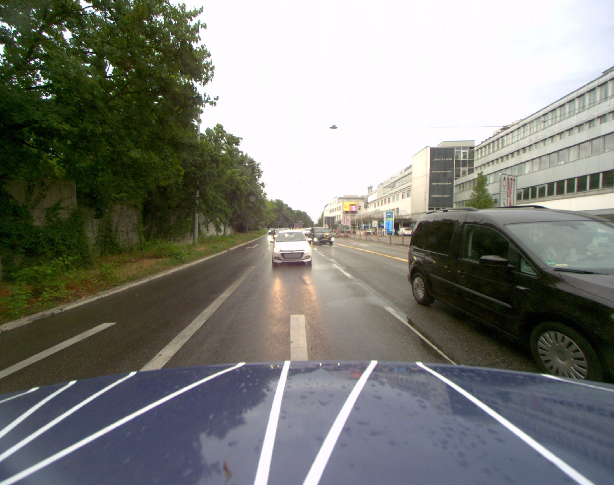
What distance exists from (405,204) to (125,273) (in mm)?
69345

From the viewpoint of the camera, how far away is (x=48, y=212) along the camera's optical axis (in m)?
7.71

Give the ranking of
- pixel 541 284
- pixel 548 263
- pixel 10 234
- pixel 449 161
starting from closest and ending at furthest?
pixel 541 284, pixel 548 263, pixel 10 234, pixel 449 161

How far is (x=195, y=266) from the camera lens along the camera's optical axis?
1181 centimetres

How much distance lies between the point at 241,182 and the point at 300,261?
19.4m

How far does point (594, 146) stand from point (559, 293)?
1592 inches

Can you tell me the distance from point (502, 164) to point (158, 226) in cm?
4744

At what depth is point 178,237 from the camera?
59.5 feet

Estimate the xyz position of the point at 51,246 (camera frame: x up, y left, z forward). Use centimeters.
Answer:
(-14, 808, 750)

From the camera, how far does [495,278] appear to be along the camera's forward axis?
3.03m

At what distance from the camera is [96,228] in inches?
450

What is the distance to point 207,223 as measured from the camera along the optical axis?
23.5m

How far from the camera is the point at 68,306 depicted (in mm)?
5597

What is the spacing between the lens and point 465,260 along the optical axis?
3775 millimetres

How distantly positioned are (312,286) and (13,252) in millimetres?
8981

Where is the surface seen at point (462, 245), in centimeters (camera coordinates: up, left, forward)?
(-3, -222, 388)

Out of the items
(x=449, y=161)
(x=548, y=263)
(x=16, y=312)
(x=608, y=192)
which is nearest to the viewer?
(x=548, y=263)

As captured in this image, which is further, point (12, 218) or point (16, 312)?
point (12, 218)

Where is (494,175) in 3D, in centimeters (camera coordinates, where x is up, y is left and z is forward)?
(1091, -3019, 4387)

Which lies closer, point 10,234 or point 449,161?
point 10,234

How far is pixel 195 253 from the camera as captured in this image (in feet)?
46.4

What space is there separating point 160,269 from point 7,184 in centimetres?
510
